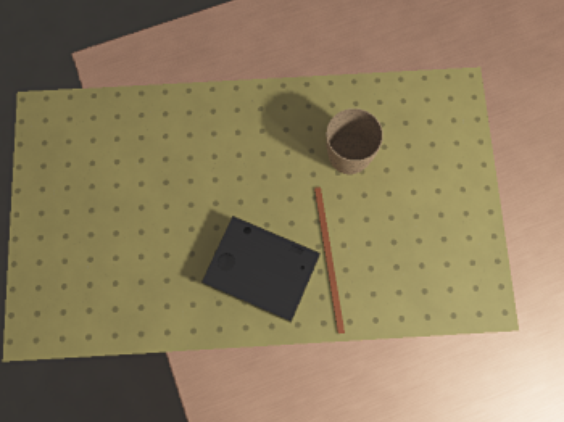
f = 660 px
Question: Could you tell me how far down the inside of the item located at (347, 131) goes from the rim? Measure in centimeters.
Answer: 8

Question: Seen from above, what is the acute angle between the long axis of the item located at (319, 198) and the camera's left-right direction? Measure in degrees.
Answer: 82

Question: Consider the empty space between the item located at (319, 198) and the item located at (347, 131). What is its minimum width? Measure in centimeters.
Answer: 3

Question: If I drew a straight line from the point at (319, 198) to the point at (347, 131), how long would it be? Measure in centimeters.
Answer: 10

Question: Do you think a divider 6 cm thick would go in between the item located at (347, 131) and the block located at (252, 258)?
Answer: yep

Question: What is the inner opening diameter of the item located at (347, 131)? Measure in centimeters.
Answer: 7

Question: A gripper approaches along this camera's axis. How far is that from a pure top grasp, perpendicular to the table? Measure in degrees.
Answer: 14

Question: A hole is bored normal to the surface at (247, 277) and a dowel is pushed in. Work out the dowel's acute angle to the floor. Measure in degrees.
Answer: 90

